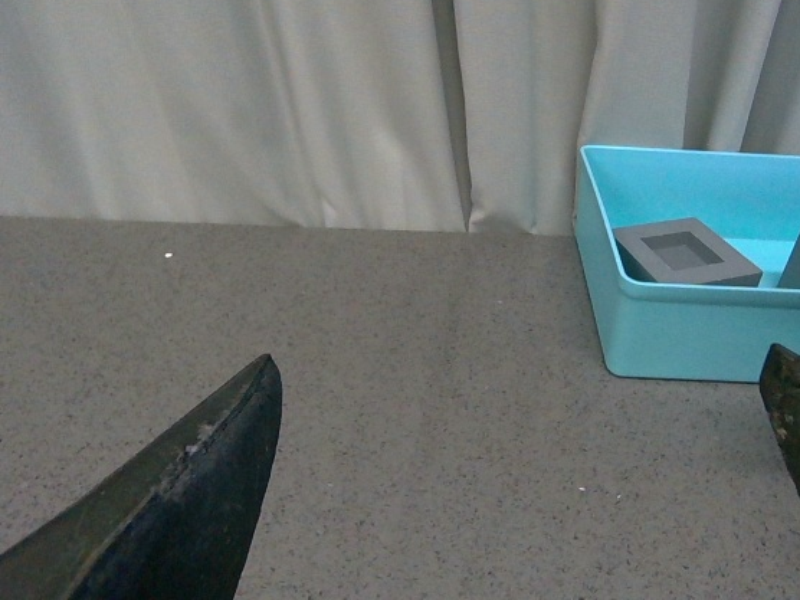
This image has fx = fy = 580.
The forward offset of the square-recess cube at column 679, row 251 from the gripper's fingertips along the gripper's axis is 35 centimeters.
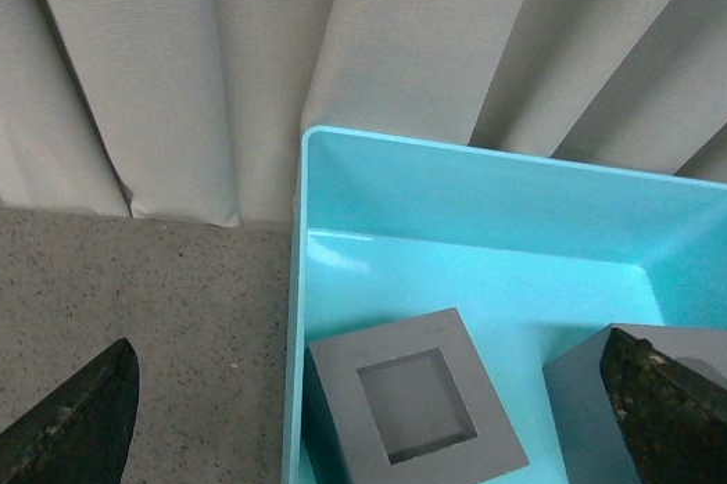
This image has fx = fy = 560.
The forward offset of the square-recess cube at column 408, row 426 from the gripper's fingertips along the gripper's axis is 12 centimeters.
